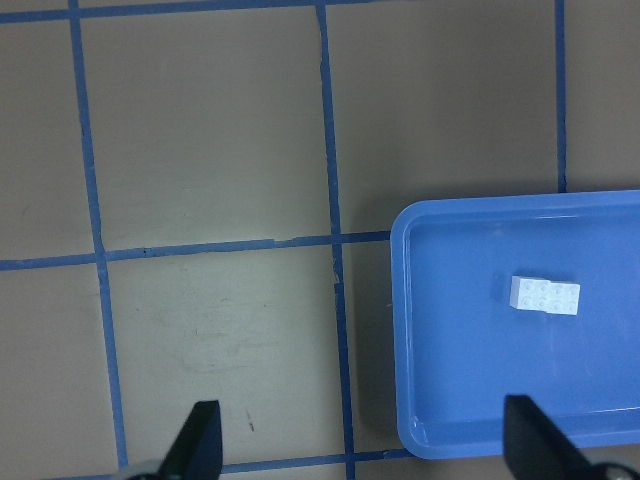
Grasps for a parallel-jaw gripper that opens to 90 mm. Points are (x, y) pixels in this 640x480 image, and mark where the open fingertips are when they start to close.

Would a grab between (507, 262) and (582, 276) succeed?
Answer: No

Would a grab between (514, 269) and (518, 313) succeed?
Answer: Yes

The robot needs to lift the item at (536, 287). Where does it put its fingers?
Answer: [[536, 319], [544, 268]]

